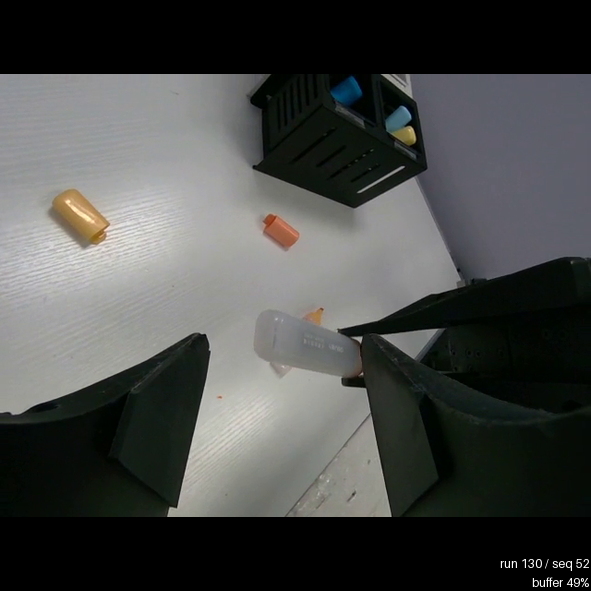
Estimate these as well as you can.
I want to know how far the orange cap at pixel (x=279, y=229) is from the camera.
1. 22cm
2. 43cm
2. 43cm
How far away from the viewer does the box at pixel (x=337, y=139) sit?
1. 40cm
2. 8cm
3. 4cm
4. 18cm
1. 40cm
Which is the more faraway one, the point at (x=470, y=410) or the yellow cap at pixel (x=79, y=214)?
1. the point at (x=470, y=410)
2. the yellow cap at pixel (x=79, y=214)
2. the yellow cap at pixel (x=79, y=214)
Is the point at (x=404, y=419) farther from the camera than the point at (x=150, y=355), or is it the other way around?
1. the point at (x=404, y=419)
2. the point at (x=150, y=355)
2. the point at (x=150, y=355)
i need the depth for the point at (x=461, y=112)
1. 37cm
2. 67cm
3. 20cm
2. 67cm
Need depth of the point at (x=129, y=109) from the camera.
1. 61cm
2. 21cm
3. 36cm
3. 36cm
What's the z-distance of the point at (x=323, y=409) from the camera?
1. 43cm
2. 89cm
1. 43cm
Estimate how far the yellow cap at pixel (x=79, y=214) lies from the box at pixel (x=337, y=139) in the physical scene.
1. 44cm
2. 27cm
2. 27cm
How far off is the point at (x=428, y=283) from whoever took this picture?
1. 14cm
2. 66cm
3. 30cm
2. 66cm
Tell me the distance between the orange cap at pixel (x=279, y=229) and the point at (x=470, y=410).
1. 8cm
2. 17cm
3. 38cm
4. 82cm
3. 38cm
